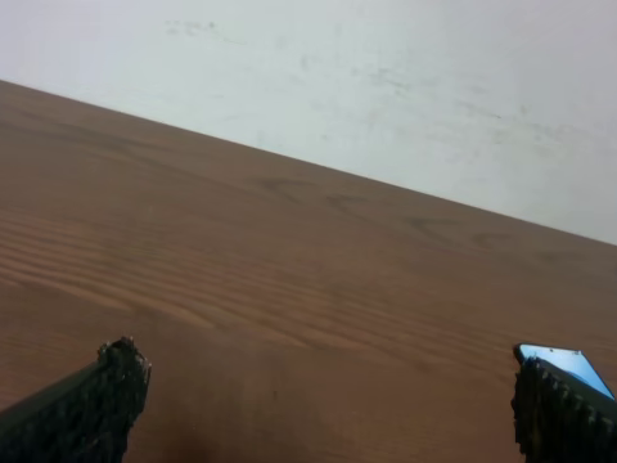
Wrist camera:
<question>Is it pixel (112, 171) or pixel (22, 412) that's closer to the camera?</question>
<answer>Pixel (22, 412)</answer>
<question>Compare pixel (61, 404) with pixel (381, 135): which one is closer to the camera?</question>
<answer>Pixel (61, 404)</answer>
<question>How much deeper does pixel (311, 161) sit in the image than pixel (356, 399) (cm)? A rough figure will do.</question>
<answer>32 cm</answer>
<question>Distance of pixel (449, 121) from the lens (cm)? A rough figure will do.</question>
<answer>58 cm</answer>
